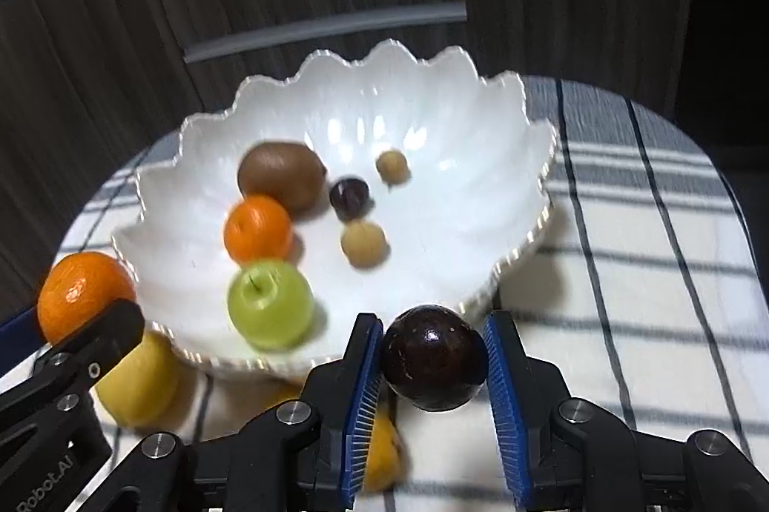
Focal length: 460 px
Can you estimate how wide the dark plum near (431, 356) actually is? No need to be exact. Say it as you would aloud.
Twenty-seven millimetres

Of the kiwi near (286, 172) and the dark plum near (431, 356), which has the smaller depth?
The dark plum

